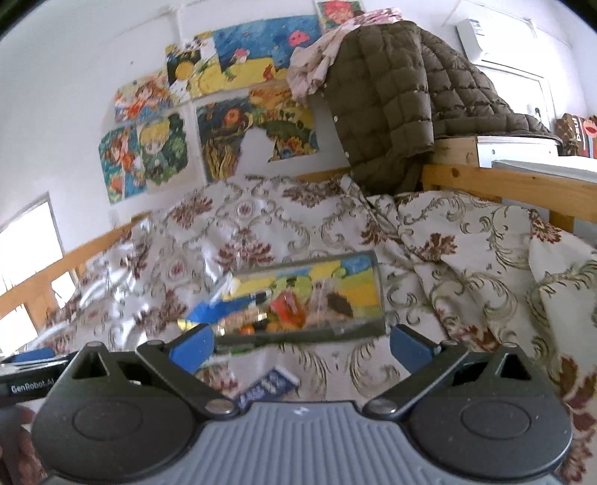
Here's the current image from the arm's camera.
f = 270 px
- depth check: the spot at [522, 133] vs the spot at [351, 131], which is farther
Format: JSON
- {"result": "spot at [351, 131]"}
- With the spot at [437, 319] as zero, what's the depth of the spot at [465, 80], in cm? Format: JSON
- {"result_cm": 27.5}
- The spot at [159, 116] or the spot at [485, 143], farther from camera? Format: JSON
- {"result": "spot at [159, 116]"}
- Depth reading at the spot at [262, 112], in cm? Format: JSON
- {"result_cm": 109.8}
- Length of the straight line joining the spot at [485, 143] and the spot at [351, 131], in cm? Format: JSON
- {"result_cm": 47.6}
